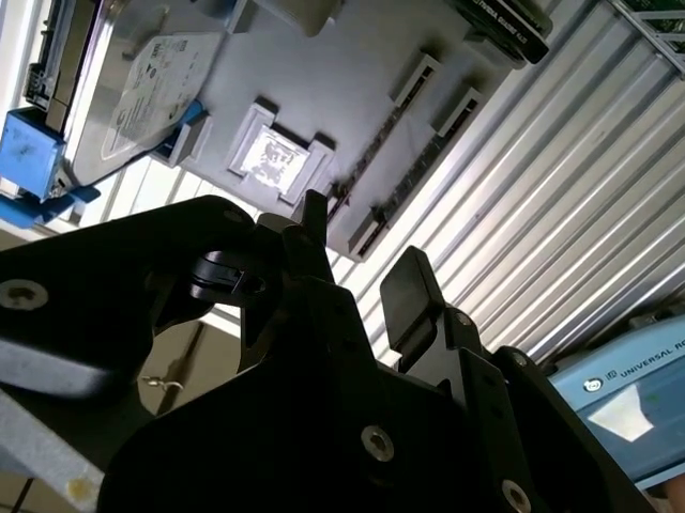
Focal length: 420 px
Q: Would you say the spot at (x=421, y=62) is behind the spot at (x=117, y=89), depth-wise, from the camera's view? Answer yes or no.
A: Yes
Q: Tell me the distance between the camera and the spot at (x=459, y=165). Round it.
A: About 32 cm
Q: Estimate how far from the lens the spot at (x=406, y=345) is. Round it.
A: About 13 cm
